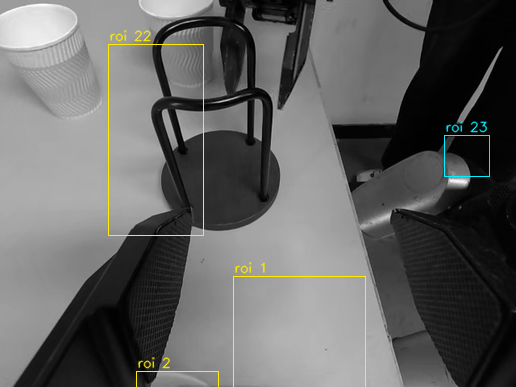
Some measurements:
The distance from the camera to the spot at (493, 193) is 14 inches.
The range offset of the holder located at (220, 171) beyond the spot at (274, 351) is 3 inches.
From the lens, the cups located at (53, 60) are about 11 inches away.
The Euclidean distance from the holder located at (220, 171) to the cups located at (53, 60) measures 7 inches.
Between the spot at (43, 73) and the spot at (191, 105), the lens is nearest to the spot at (191, 105).
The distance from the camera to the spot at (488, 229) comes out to 14 inches.
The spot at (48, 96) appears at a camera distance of 12 inches.
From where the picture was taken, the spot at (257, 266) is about 10 inches away.
